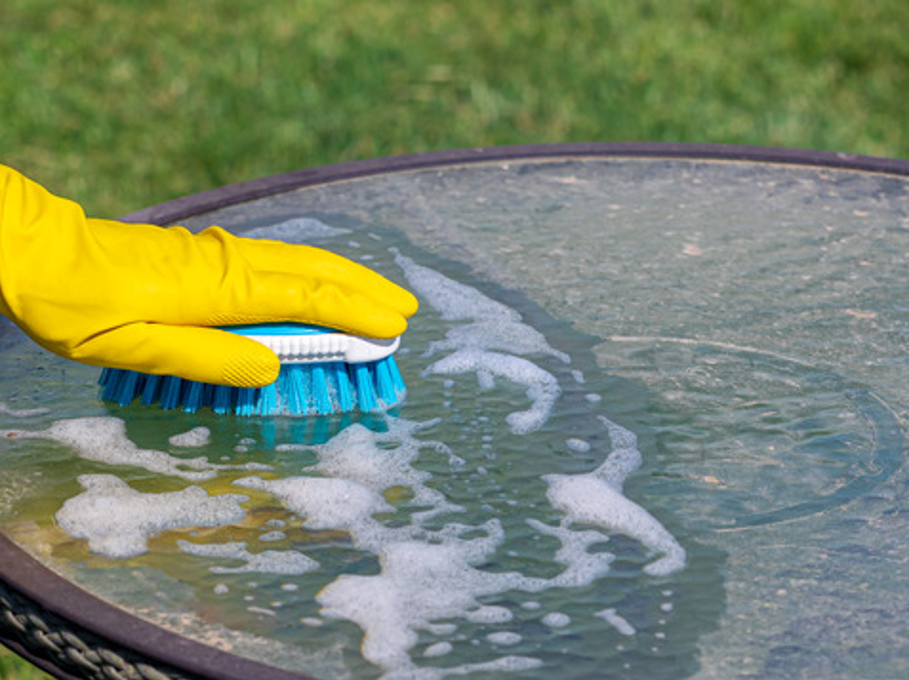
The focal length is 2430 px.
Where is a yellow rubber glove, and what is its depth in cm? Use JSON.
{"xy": [54, 250], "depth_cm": 107.3}
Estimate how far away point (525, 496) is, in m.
1.033
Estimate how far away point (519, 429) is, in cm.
108.9
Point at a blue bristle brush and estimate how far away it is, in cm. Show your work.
Location: (296, 385)
Edge pixels: (101, 393), (395, 366)
Apparent span = √((395 − 101)² + (393 − 366)²) = 295 px
Real span ≈ 13.5 cm
Distance = focal length × real span / apparent span = 2430 × 13.5 / 295 = 111.2 cm
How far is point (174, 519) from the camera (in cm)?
102.1
